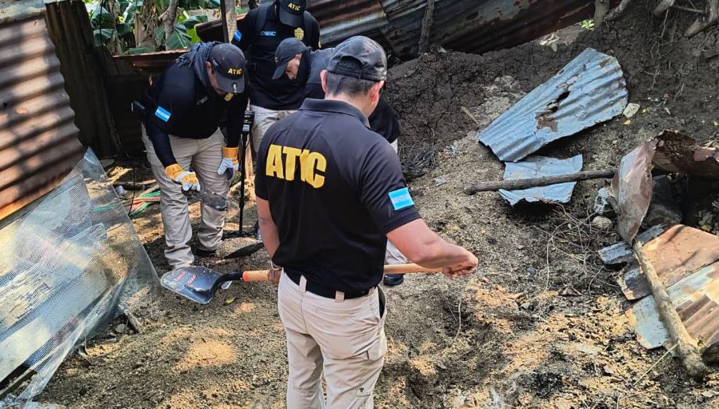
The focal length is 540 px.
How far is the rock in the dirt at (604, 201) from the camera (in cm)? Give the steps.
Edges: (603, 187), (603, 215)
True span ≈ 23.0 cm
Apparent span = 215 - 187 = 28 px
Depth = focal length × true span / apparent span = 540 × 23.0 / 28 = 443.6 cm
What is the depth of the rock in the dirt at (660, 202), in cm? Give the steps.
Edges: (661, 175), (661, 224)
True span ≈ 36.0 cm
Apparent span = 224 - 175 = 49 px
Depth = focal length × true span / apparent span = 540 × 36.0 / 49 = 396.7 cm
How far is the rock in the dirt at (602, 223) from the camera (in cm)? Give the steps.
Edges: (592, 219), (612, 226)
True span ≈ 17.0 cm
Apparent span = √((612 - 592)² + (226 - 219)²) = 21 px
Depth = focal length × true span / apparent span = 540 × 17.0 / 21 = 437.1 cm
